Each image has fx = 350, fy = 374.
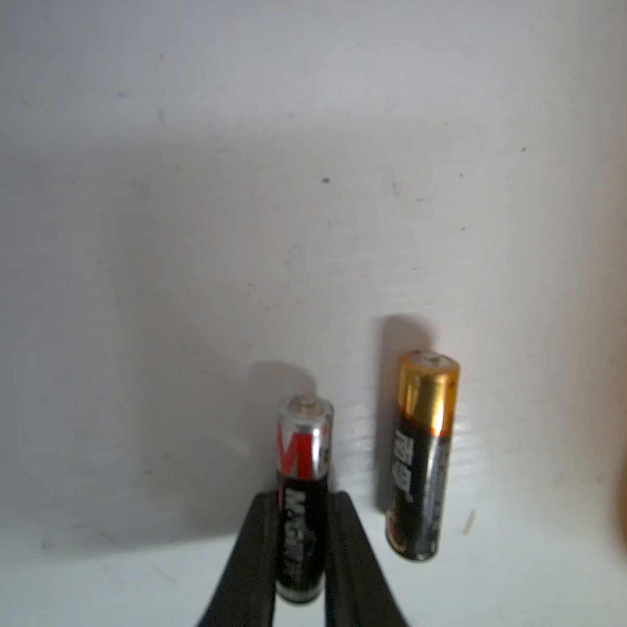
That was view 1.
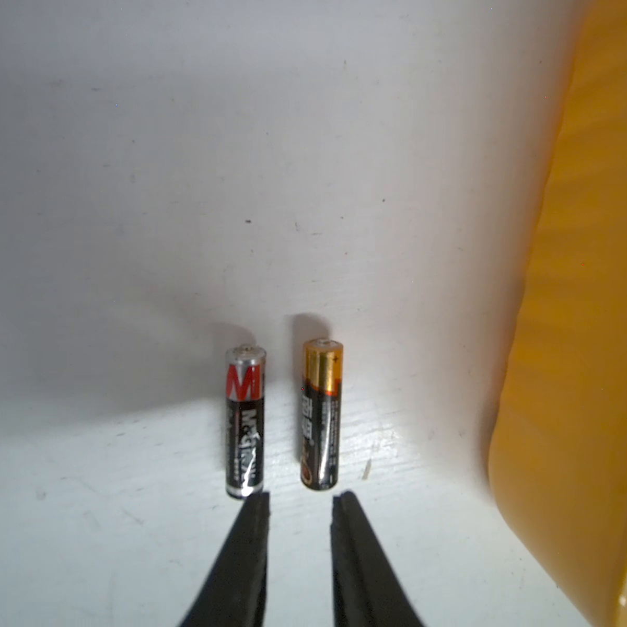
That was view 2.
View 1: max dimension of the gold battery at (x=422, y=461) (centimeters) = 5.1
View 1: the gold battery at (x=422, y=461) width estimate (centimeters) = 1.3
